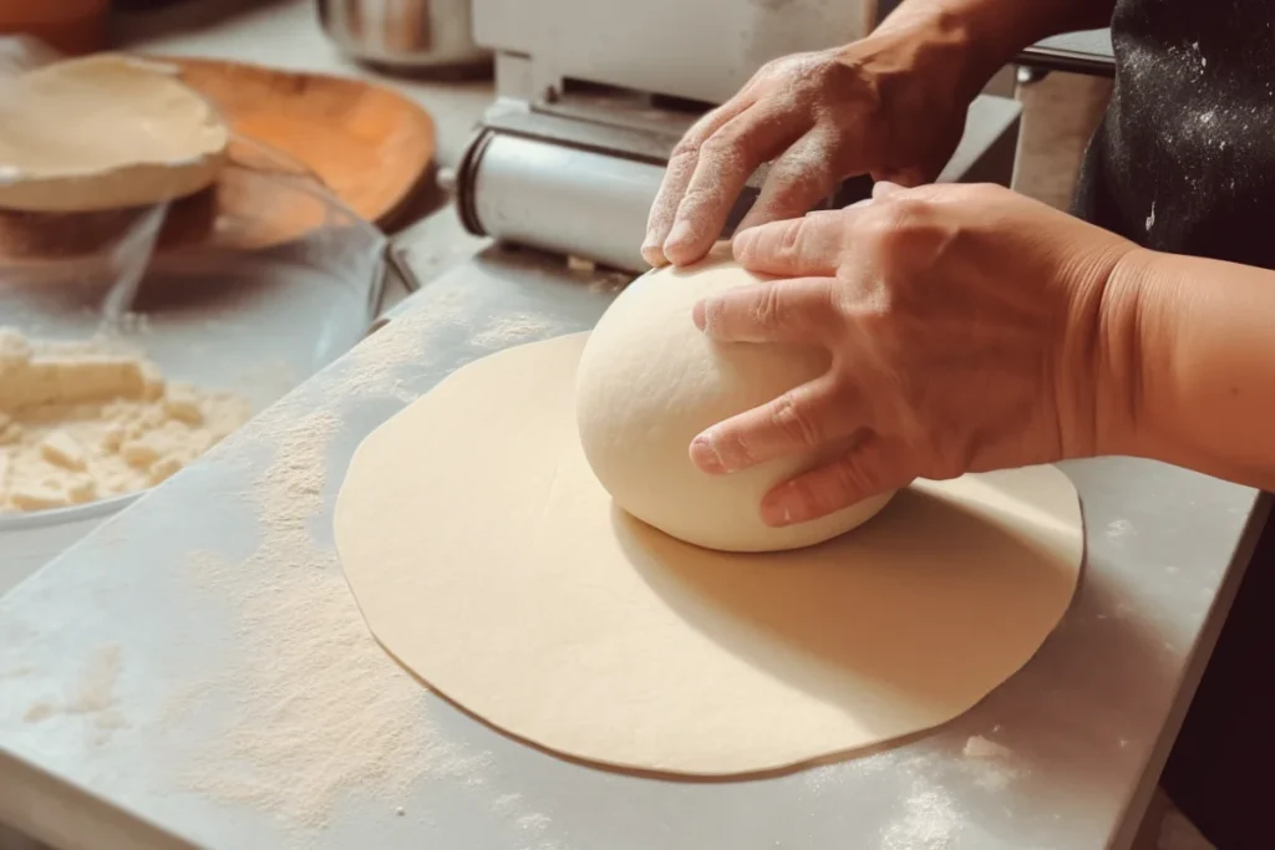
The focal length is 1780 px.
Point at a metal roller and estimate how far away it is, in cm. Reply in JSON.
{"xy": [559, 198], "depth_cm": 88.9}
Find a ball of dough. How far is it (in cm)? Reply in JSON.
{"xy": [681, 402], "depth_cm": 69.9}
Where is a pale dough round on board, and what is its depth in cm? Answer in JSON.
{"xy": [672, 611], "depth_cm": 69.5}
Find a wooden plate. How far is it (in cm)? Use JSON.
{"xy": [326, 127], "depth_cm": 128.1}
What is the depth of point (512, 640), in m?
0.679
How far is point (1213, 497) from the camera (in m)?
0.759
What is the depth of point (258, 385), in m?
1.006
